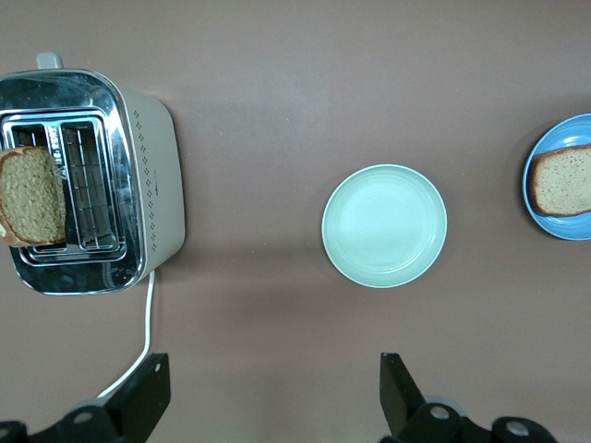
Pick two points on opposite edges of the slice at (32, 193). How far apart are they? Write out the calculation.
Physical span ≈ 10.6 cm
Endpoints: (32, 147), (32, 245)
Apparent span = 245 − 147 = 98 px
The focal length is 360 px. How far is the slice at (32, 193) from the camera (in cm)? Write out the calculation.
Depth = focal length × physical span / apparent span = 360 × 10.6 / 98 = 38.9 cm
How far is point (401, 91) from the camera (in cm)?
55.2
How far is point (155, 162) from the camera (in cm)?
45.2
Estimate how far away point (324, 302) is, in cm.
60.6
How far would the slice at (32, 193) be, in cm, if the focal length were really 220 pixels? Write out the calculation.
Depth = focal length × physical span / apparent span = 220 × 10.6 / 98 = 23.8 cm
